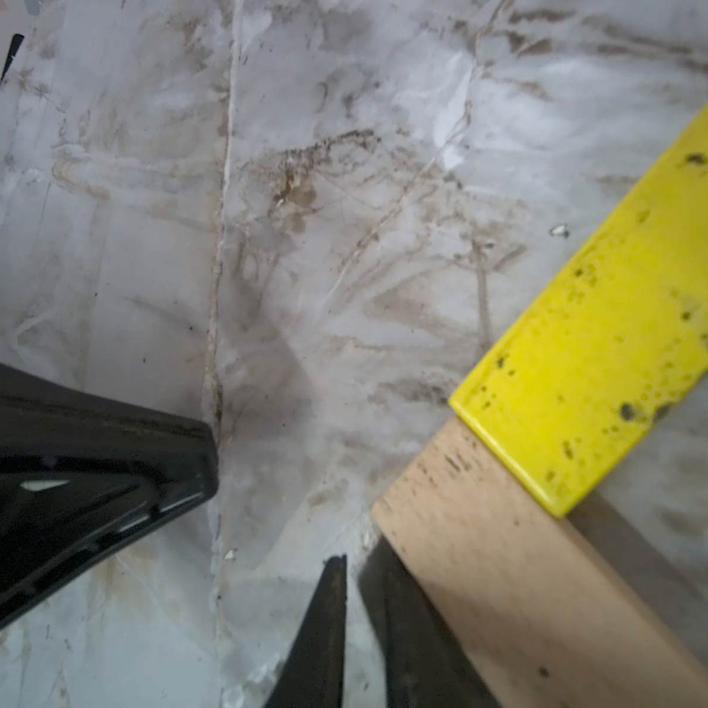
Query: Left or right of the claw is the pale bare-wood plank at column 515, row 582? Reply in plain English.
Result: Looks like right.
